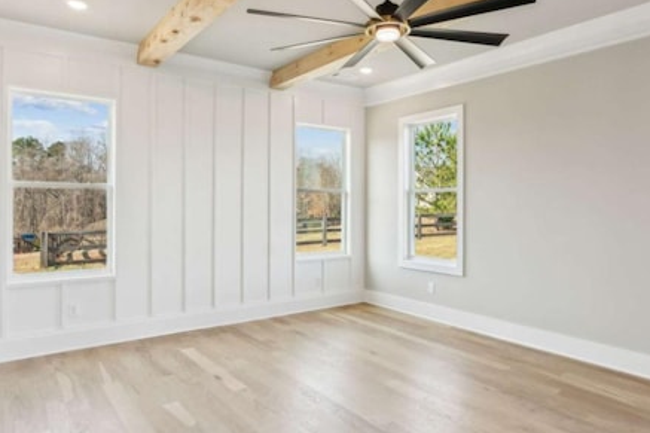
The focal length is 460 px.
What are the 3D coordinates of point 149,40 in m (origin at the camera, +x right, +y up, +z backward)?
(-1.55, 1.56, -4.25)

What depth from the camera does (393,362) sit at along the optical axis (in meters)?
3.90

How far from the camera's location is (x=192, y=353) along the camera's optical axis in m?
4.19

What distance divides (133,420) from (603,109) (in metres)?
4.15

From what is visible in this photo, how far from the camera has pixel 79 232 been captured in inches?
178

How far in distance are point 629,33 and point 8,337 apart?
18.5 feet

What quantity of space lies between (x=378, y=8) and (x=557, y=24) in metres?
1.91

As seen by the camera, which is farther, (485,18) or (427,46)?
(427,46)

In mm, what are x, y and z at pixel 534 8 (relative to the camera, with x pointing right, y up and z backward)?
(1599, 1581, -3428)

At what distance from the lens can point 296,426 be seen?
9.19ft

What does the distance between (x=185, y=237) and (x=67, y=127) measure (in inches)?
57.8

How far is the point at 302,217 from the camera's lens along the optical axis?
584cm

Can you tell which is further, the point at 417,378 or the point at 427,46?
the point at 427,46

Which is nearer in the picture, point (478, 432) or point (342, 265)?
point (478, 432)

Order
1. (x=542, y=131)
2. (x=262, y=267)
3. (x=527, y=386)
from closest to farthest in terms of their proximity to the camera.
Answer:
(x=527, y=386) < (x=542, y=131) < (x=262, y=267)

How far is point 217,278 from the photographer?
5139 mm

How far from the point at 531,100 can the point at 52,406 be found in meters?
4.52

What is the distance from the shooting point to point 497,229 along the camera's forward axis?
4576mm

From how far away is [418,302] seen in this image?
5.46 m

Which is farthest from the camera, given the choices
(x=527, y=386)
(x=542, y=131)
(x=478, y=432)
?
(x=542, y=131)

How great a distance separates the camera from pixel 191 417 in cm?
294

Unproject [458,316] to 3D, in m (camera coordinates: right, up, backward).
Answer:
(1.46, -1.08, -4.96)

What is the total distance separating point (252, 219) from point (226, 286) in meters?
0.79
